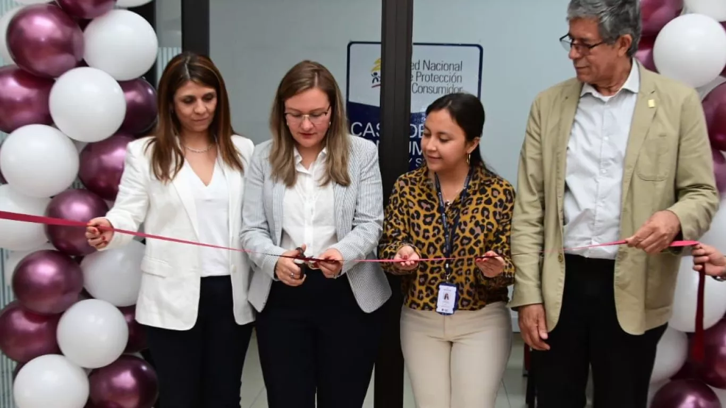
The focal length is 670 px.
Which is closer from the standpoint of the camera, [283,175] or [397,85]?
[283,175]

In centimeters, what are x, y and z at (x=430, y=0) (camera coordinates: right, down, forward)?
(45, -135, 446)

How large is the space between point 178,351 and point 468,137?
1.12 metres

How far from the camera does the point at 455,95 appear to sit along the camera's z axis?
2057mm

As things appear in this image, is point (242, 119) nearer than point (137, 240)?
No

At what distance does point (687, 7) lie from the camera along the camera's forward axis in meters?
2.32

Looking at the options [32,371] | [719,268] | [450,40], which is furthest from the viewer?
[450,40]

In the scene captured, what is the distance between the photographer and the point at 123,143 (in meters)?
2.37

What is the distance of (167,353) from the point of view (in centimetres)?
211

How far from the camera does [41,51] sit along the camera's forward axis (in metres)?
2.21

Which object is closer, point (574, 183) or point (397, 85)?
point (574, 183)

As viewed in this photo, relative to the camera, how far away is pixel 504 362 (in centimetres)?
208

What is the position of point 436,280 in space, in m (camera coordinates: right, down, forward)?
(0.22, 0.23, 2.05)

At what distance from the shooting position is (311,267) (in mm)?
1984

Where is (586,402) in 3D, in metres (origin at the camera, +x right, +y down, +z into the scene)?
(0.68, 0.60, 2.04)

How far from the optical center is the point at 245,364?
3721mm

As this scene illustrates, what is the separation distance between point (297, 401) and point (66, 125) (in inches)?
47.3

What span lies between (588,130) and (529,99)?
8.81 ft

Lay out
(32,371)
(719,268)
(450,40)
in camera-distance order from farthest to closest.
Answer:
(450,40) → (32,371) → (719,268)

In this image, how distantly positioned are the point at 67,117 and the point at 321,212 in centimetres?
93

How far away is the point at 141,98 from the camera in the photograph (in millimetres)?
2418

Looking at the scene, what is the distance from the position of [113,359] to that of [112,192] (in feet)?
1.94

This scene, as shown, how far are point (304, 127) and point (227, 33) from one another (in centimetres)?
281
